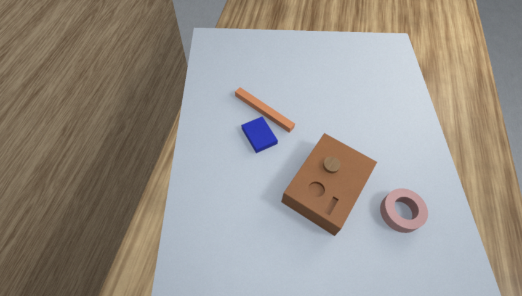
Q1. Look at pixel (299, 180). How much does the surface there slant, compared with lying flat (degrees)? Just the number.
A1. 0

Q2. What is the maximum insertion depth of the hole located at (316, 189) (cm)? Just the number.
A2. 0.6

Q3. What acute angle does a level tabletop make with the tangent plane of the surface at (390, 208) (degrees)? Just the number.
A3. 0

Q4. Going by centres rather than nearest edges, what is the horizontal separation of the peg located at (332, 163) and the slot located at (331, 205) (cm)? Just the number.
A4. 5.7

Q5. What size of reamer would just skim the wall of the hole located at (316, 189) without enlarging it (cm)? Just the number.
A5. 2.2

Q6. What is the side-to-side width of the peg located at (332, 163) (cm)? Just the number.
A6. 2.2

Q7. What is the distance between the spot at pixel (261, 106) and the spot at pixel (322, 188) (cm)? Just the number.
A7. 16.9

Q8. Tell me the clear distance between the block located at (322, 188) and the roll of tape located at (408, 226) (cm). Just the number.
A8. 3.3

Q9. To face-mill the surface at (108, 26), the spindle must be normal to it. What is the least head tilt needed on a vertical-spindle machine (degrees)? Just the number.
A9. 90

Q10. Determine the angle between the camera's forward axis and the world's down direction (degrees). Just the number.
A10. 30

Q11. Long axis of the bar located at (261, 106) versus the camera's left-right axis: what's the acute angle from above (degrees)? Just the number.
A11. 39

